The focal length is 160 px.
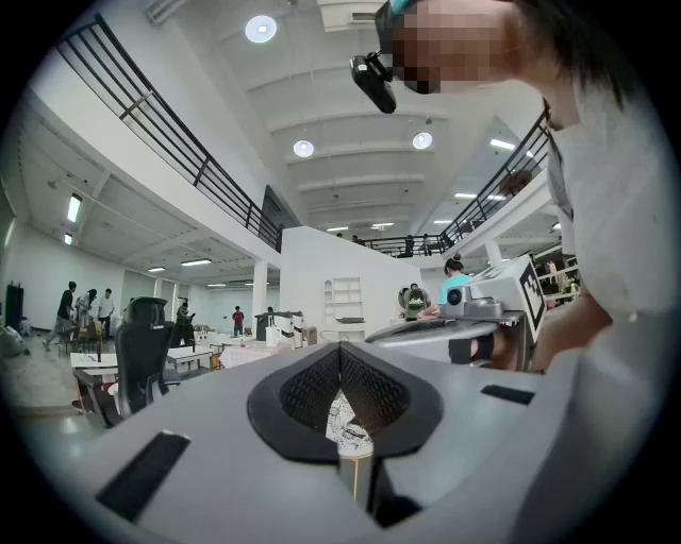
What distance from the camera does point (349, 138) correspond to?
12.930 ft

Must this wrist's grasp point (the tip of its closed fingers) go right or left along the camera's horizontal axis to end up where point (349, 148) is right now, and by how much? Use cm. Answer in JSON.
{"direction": "right", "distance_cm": 28.8}

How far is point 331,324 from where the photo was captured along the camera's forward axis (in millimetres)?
3851

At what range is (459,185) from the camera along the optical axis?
4.460 m

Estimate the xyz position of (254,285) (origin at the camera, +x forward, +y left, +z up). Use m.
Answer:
(3.560, 2.031, -0.382)

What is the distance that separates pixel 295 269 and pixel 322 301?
1.251m

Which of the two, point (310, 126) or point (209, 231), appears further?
point (310, 126)

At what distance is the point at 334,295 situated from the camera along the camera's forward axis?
419.5 centimetres

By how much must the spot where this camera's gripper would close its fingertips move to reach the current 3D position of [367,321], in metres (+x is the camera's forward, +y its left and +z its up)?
(3.822, -0.697, -1.275)

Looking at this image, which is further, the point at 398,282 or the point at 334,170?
the point at 334,170

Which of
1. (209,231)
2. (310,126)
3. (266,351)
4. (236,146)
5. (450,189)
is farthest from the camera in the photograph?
(450,189)

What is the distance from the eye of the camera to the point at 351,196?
19.739 ft

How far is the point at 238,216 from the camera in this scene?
122.07 inches

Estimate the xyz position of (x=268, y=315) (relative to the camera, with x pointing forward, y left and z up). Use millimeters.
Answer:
(2929, 1395, -899)

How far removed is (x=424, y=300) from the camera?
328.1 cm

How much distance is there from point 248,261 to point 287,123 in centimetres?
404.7

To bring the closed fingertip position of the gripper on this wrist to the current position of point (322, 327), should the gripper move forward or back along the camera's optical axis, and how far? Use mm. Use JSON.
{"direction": "forward", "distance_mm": 3804}

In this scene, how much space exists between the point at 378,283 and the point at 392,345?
4227mm

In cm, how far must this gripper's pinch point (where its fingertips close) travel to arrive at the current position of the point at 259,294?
389.4

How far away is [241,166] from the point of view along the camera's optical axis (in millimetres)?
3083

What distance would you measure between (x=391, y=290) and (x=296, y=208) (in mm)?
4561

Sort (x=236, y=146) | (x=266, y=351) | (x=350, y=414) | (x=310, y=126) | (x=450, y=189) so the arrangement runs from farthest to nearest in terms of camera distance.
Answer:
(x=450, y=189)
(x=310, y=126)
(x=236, y=146)
(x=266, y=351)
(x=350, y=414)

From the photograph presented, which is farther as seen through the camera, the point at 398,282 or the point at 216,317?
the point at 216,317

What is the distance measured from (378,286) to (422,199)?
4379 millimetres

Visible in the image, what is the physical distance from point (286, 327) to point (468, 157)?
6665 mm

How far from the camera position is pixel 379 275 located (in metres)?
4.255

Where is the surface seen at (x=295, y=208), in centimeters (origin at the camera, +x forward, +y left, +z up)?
(577.5, 169.8, 231.7)
